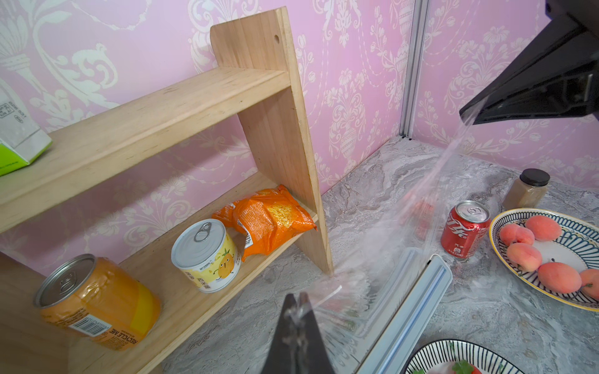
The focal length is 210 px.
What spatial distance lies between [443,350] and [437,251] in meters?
0.198

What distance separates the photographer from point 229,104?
200 mm

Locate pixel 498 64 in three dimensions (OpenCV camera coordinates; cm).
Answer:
(56.2, -31.1, 58.6)

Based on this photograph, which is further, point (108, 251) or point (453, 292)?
point (453, 292)

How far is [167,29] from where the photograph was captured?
31.7cm

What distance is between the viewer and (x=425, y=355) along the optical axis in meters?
0.339

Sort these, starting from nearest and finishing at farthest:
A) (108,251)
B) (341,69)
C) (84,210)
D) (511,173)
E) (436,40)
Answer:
(84,210)
(108,251)
(341,69)
(511,173)
(436,40)

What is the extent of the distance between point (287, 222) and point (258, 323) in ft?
0.945

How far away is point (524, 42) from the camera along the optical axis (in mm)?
530

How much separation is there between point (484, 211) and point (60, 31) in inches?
28.04

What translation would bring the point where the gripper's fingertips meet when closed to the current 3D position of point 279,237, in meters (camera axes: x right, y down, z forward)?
(-0.026, 0.023, 0.212)

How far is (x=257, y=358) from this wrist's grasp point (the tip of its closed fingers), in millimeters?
425

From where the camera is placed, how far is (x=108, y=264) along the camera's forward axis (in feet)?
0.761

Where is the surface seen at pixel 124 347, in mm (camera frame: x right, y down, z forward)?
(-206, 184, 250)

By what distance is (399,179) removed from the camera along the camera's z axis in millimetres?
677

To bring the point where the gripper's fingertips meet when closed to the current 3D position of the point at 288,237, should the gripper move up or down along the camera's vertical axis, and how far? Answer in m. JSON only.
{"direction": "down", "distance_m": 0.026}

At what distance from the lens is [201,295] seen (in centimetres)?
29.5

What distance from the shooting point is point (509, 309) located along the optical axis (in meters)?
0.384

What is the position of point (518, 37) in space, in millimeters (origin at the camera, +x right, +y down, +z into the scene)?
(563, -348, 534)

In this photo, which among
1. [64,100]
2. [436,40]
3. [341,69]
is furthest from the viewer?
[436,40]

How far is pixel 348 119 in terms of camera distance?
65.8cm

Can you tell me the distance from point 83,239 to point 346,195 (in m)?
0.614

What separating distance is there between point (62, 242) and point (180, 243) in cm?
22.3

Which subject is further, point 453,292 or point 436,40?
point 436,40

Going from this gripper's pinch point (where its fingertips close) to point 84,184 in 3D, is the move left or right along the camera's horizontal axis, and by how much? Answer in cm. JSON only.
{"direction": "left", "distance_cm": 15.7}

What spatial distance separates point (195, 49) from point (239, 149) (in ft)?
0.613
